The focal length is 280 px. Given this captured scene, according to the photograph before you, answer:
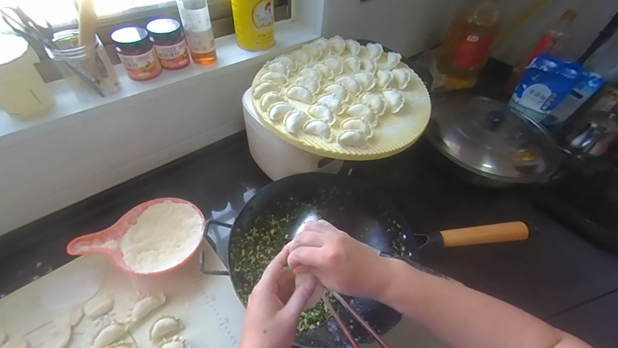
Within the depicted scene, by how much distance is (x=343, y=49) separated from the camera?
0.74 metres

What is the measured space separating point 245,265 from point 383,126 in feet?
1.27

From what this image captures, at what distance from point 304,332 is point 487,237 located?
1.205ft

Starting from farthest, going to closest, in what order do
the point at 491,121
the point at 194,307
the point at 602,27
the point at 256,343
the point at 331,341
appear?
the point at 602,27 > the point at 491,121 > the point at 194,307 > the point at 331,341 > the point at 256,343

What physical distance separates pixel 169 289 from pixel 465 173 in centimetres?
69.8

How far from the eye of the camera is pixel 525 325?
302 mm

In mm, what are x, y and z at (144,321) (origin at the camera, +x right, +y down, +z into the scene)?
(-297, 267, 505)

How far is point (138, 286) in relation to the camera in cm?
54.0

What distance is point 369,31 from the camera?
1273 millimetres

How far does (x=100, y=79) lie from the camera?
1.794 ft

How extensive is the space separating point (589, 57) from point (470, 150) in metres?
0.69

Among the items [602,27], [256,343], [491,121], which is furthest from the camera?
[602,27]

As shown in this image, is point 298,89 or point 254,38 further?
point 254,38

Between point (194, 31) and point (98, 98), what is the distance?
23.6 centimetres

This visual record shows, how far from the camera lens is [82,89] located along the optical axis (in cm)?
54.4

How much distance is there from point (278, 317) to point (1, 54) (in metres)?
0.59

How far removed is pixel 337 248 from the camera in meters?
0.30

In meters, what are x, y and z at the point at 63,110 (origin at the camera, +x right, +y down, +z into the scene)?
(-0.472, -0.122, 0.538)

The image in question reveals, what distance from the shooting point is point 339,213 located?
2.167 feet

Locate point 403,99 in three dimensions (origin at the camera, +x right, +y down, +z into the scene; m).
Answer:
(0.203, -0.161, 0.609)

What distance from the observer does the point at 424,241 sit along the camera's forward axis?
1.748 ft

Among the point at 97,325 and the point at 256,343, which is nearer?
the point at 256,343

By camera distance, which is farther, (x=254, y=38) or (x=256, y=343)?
(x=254, y=38)
